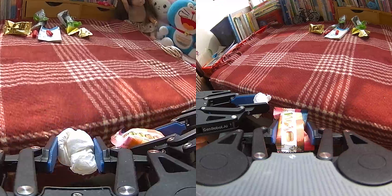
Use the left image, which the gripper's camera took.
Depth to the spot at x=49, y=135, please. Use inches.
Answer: ~7.2 in
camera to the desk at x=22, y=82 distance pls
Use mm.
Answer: ~238 mm
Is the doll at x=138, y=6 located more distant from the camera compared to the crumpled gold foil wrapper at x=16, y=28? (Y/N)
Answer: Y
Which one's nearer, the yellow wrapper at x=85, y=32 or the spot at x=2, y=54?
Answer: The spot at x=2, y=54
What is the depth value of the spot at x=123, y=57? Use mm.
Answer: ~410 mm
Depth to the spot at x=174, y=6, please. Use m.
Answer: ~0.573 m
